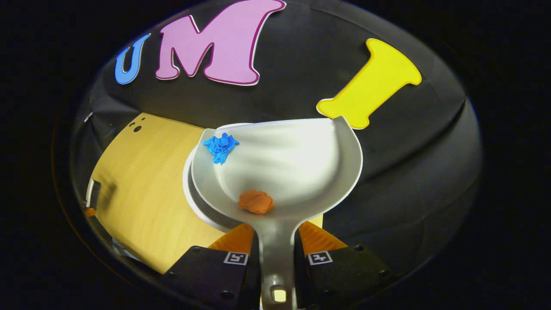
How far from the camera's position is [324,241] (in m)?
0.084

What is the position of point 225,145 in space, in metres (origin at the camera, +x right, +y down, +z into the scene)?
(-0.071, -0.020, 0.183)

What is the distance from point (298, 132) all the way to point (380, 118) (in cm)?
26.1

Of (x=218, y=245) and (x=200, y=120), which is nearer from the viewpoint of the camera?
(x=218, y=245)

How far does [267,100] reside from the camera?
307mm

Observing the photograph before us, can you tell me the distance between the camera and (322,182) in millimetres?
155

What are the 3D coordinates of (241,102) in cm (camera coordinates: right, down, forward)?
(-8.9, -16.5, 32.4)

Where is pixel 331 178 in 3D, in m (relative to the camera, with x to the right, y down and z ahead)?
(0.066, 0.028, 0.153)

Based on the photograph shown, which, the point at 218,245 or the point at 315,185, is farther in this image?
the point at 315,185

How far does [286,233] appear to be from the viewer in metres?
0.102

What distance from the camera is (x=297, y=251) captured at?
76 millimetres

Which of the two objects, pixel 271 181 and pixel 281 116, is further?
pixel 281 116

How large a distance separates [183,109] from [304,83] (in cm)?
39.8

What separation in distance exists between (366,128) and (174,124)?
0.597m

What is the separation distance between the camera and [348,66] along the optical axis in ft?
0.577

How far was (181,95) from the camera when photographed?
0.310 metres

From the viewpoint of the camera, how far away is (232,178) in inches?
6.82

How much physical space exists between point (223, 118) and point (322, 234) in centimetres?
41.5

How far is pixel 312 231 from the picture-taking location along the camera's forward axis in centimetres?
10.1

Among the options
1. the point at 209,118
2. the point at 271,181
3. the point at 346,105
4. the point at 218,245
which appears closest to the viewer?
the point at 218,245

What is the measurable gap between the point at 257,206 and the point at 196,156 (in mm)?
107

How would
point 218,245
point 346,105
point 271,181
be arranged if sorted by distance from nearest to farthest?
point 218,245, point 271,181, point 346,105
